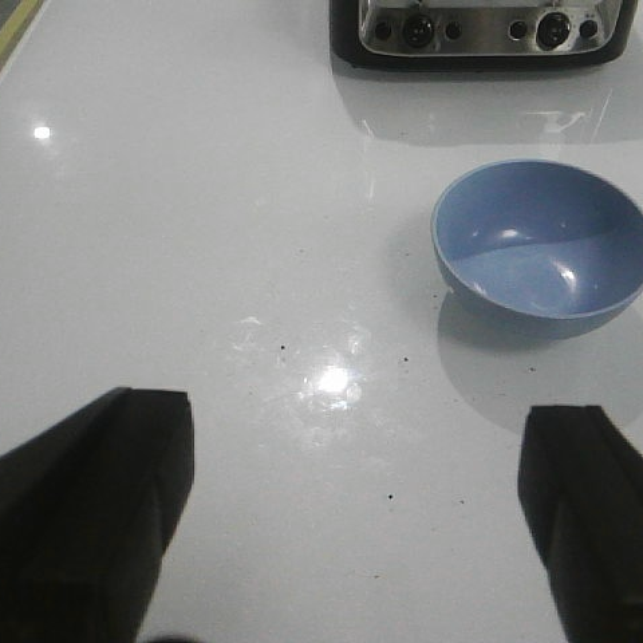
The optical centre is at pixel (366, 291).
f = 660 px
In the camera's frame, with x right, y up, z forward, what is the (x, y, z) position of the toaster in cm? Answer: [1.4, 22.3, 57.0]
